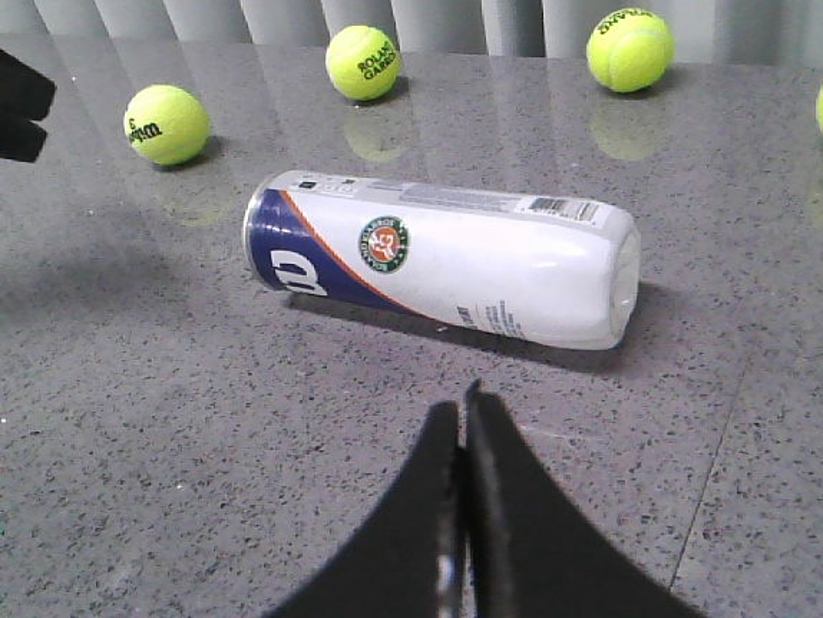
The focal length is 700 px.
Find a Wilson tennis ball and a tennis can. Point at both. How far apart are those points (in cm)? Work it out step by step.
Wilson tennis ball: pixel (167, 124), depth ≈ 57.8 cm
Tennis can: pixel (534, 267), depth ≈ 30.7 cm
Offset in the image plane ≈ 29.7 cm
Depth offset = 57.8 − 30.7 = 27.1 cm
Total distance = √(offset in the image plane² + depth offset²) = √(29.7² + 27.1²) = 40.2 cm
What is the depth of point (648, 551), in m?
0.254
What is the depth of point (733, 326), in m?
0.341
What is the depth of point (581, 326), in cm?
30.3
